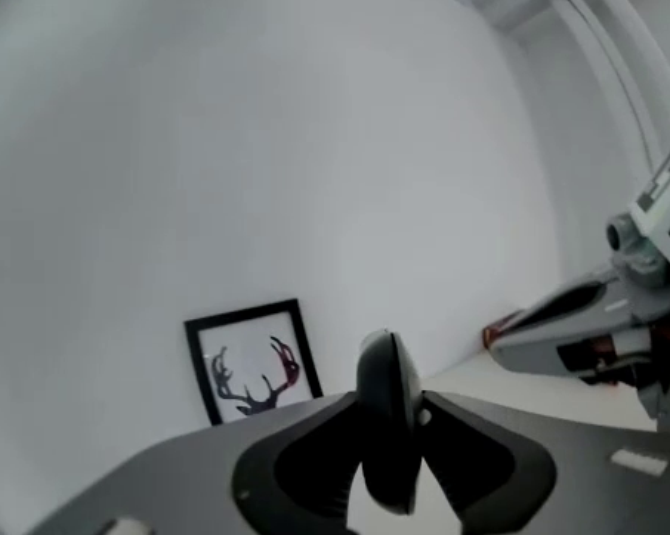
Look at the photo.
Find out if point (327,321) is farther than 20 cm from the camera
Yes.
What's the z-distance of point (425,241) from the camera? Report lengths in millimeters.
The camera is 380 mm from point (425,241).
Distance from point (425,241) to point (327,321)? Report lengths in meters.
The distance is about 0.222 m.
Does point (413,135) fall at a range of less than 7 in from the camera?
No.
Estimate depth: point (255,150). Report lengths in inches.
It's roughly 12.6 in from the lens.
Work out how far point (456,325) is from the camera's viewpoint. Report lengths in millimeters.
Point (456,325) sits about 383 mm away.
